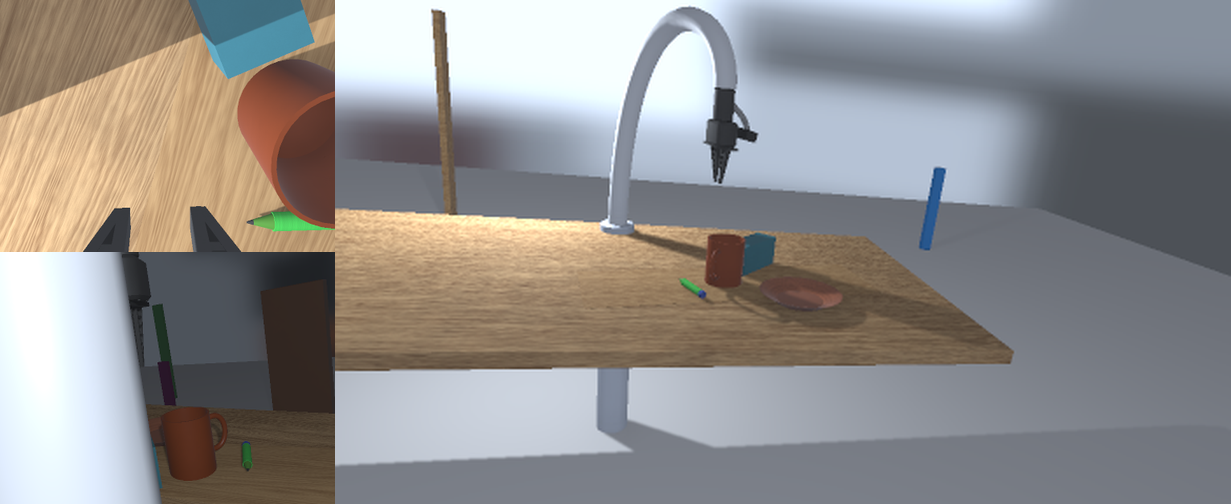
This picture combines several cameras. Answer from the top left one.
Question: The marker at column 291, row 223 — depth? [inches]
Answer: 13 in

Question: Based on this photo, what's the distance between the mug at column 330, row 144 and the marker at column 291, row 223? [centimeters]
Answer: 7 cm

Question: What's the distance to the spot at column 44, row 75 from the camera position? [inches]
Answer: 12 in

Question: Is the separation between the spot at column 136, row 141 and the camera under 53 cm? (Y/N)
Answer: Y

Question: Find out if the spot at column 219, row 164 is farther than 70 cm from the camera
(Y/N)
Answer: N

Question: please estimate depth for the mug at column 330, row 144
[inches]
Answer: 12 in

